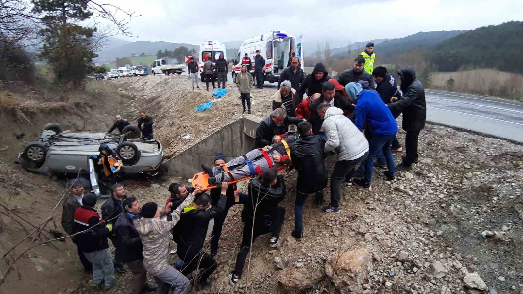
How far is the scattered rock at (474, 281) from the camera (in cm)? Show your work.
Edges: (463, 281), (484, 281)
Real span ≈ 21.3 cm
Span in pixels = 484 - 463 = 21 px
Focal length ≈ 300 px
Distance from the camera = focal length × real span / span in pixels = 300 × 21.3 / 21 = 304.3 cm
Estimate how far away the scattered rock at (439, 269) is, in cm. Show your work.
Edges: (438, 261), (438, 278)
Real span ≈ 18.7 cm
Span in pixels = 278 - 261 = 17 px
Distance from the camera = focal length × real span / span in pixels = 300 × 18.7 / 17 = 330.0 cm
